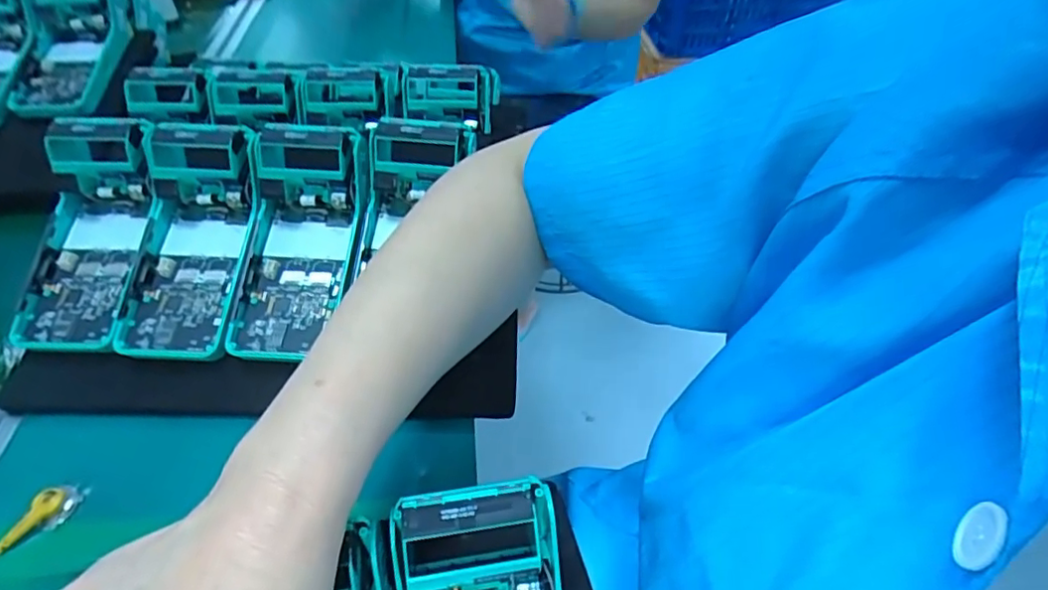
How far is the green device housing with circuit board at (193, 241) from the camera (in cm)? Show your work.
Edge pixels: (209, 125), (172, 358)
Physical span ≈ 17.1 cm
Apparent span = sqrt((209 - 172)^2 + (358 - 125)^2) = 236 px
Focal length ≈ 580 px
Depth = focal length * physical span / apparent span = 580 * 17.1 / 236 = 42.0 cm
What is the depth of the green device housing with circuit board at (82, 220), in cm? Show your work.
Edge pixels: (111, 118), (68, 351)
Physical span ≈ 17.9 cm
Apparent span = sqrt((111 - 68)^2 + (351 - 118)^2) = 237 px
Depth = focal length * physical span / apparent span = 580 * 17.9 / 237 = 43.8 cm
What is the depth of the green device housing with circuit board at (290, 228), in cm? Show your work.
Edge pixels: (317, 126), (283, 360)
Physical span ≈ 17.7 cm
Apparent span = sqrt((317 - 283)^2 + (360 - 126)^2) = 236 px
Depth = focal length * physical span / apparent span = 580 * 17.7 / 236 = 43.5 cm
